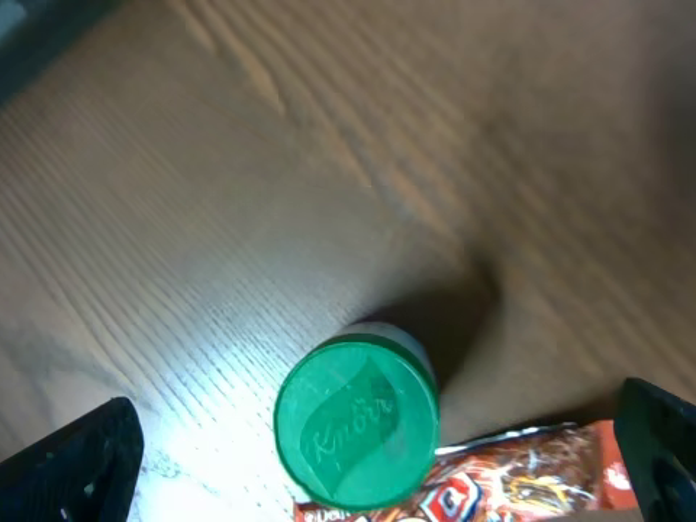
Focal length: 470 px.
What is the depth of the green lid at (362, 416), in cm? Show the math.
Real size ~ 6.5 cm
Edges: (274, 425), (439, 410)
Size in the image = sqrt((439 - 274)**2 + (425 - 410)**2) = 166 px
Depth = focal length * real size / size in the image = 470 * 6.5 / 166 = 18.4 cm
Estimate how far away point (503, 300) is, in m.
0.257
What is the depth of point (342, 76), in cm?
27.3
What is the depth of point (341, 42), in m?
0.274
